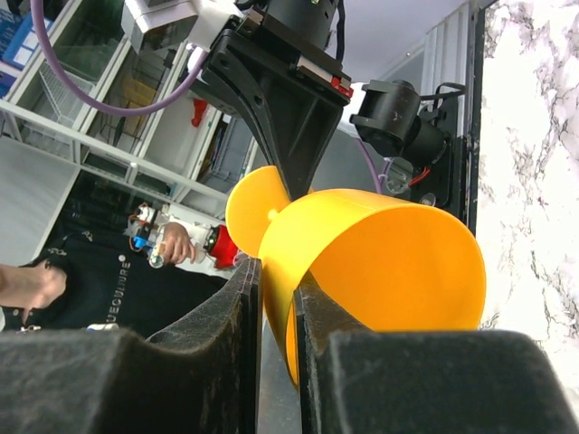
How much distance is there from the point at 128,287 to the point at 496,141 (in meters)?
0.983

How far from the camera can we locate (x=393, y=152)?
50.0 centimetres

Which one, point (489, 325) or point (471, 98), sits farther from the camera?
point (471, 98)

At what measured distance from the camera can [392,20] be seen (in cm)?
67.9

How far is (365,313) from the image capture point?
17.1 cm

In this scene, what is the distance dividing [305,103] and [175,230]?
917mm

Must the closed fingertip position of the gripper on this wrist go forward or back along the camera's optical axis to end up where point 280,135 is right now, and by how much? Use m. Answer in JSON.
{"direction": "forward", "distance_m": 0.111}

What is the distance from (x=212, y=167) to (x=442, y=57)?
1.785m

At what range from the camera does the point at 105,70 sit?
198.5 cm

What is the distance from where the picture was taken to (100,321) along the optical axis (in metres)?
0.953

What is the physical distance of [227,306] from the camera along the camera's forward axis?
90 millimetres

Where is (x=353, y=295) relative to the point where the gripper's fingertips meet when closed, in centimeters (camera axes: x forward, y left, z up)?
(2.3, -3.5, -1.7)

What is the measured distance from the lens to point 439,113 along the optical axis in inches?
21.99

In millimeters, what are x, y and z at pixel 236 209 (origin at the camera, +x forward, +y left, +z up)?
(261, 41, 8)

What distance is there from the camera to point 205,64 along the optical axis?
0.260m

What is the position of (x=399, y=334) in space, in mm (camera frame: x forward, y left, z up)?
(32, -10, -11)

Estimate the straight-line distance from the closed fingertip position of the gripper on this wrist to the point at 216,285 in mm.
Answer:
1107

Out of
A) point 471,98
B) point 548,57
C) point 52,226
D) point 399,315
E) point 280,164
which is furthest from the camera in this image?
point 52,226

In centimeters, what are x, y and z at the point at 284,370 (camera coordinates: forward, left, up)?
(69.5, 1.5, -29.7)

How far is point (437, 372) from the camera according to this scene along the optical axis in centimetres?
3.0

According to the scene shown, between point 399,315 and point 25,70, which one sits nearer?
point 399,315

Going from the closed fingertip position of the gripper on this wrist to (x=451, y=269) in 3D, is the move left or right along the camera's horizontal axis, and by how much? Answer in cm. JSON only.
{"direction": "right", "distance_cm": 7.7}

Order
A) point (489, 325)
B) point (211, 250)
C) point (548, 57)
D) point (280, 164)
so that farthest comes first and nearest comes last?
1. point (211, 250)
2. point (548, 57)
3. point (489, 325)
4. point (280, 164)

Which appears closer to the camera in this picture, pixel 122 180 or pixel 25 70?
pixel 25 70

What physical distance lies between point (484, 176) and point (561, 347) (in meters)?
0.219

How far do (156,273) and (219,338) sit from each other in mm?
1121

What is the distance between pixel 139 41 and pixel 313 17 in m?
0.121
